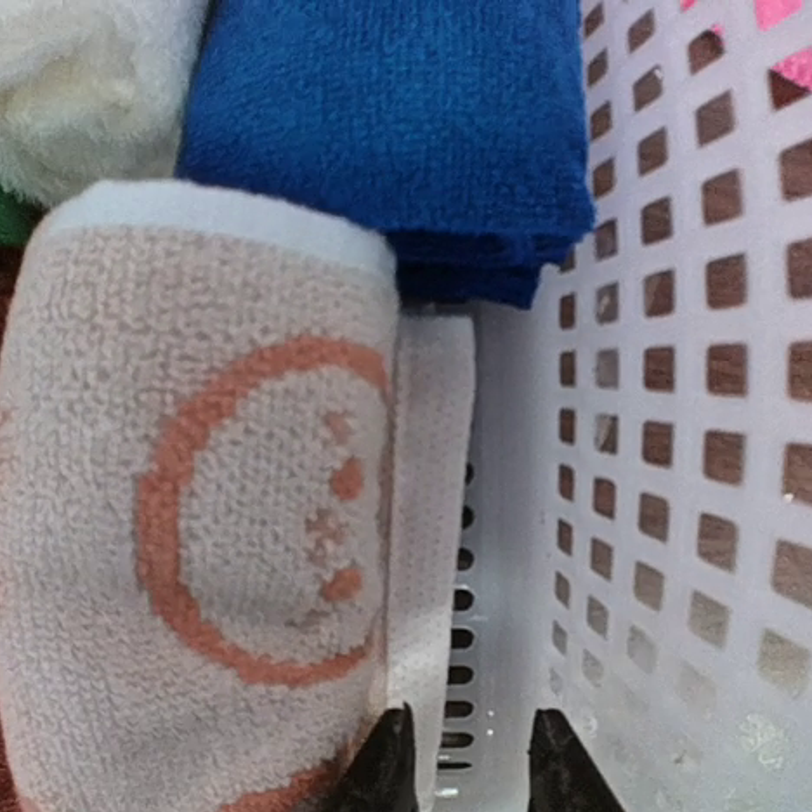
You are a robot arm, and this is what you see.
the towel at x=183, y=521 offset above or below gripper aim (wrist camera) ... 55mm up
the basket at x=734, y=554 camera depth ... 63mm
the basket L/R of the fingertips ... right
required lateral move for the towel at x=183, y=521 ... left
